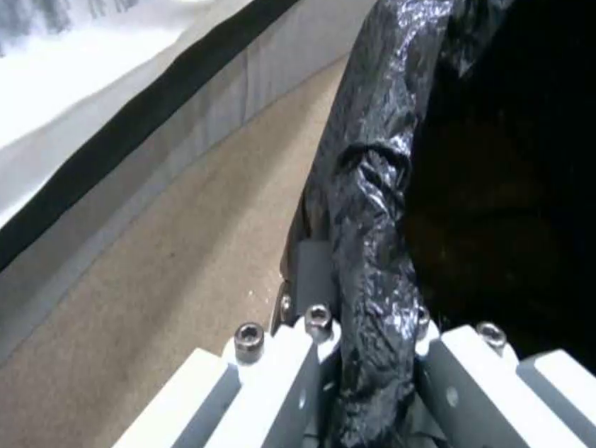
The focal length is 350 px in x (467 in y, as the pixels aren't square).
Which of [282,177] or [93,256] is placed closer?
[93,256]

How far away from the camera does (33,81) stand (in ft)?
0.661

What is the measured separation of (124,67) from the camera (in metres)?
0.267

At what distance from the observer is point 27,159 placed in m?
0.213

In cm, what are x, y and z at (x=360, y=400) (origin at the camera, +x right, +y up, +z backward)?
(1.6, -3.3, -8.5)

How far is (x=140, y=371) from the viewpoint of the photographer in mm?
493

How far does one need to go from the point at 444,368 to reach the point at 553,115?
17.1 centimetres

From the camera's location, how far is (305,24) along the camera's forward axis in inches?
30.19

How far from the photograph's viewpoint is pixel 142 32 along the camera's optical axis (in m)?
0.281

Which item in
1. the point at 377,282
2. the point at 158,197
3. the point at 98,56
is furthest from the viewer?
the point at 158,197

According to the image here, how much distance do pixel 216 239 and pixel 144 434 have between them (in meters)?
0.563

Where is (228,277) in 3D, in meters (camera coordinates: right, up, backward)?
(-0.116, -0.067, -0.581)

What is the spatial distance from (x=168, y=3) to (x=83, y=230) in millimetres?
351

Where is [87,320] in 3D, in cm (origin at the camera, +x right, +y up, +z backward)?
(-31.5, -10.8, -52.3)

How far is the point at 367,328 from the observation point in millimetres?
89

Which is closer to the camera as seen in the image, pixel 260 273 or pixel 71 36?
pixel 71 36

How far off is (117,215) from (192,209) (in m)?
0.122

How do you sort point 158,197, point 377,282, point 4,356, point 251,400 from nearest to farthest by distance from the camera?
point 251,400, point 377,282, point 4,356, point 158,197

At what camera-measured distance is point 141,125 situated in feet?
1.333

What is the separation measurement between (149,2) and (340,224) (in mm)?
260

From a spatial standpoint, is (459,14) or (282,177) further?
(282,177)

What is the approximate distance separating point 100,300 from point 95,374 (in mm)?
92

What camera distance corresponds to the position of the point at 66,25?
219 mm
